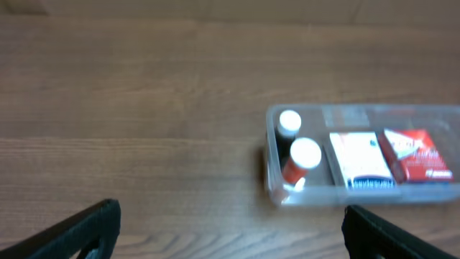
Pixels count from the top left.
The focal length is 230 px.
gripper tip distance to the red pack - 36.8 centimeters
axial distance tip to the white cap at (305,150) - 15.4 centimeters
side shift to align with the white cap at (305,150) - right 8.4 centimeters
